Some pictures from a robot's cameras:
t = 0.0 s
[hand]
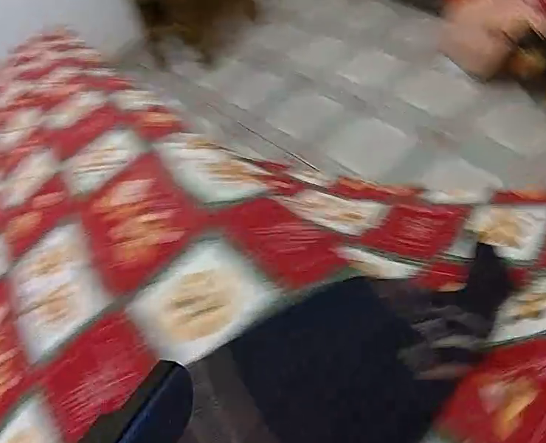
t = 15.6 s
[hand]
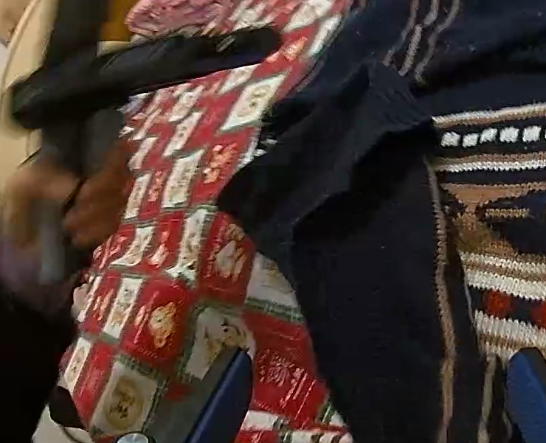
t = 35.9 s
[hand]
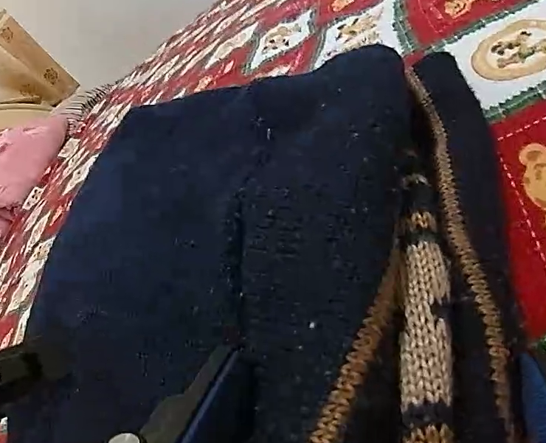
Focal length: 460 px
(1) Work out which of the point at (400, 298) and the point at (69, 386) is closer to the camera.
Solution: the point at (400, 298)
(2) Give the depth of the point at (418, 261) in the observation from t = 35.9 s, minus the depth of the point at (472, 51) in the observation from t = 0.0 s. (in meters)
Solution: -1.09m
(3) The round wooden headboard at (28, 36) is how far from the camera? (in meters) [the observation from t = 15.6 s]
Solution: 1.25m
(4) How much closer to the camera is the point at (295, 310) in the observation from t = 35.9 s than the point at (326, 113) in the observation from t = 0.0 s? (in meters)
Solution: 1.32m
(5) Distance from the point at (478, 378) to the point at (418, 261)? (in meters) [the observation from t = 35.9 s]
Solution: 0.03m
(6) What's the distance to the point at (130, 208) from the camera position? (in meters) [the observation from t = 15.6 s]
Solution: 0.74m
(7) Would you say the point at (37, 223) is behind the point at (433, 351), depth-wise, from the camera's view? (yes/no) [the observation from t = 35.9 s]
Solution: yes
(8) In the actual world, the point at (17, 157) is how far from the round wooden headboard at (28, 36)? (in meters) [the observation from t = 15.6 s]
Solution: 0.40m
